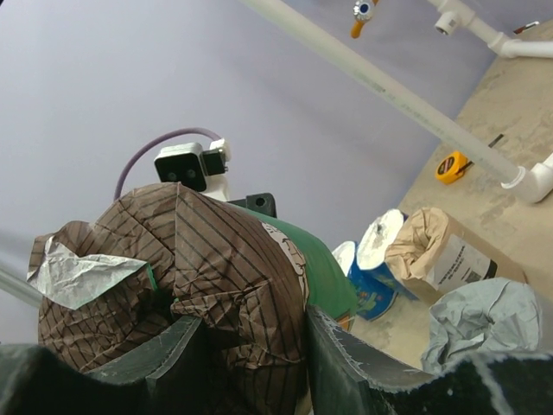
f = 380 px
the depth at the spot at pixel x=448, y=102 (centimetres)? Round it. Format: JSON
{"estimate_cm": 84}
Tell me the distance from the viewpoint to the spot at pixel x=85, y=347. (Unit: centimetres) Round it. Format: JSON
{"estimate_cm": 13}
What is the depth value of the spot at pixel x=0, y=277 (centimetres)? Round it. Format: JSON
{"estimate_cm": 76}
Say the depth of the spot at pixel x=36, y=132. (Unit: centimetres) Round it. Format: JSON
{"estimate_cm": 76}
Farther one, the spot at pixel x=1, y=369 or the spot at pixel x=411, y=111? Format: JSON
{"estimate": "spot at pixel x=411, y=111"}
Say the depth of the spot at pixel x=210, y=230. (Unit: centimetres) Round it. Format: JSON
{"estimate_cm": 12}
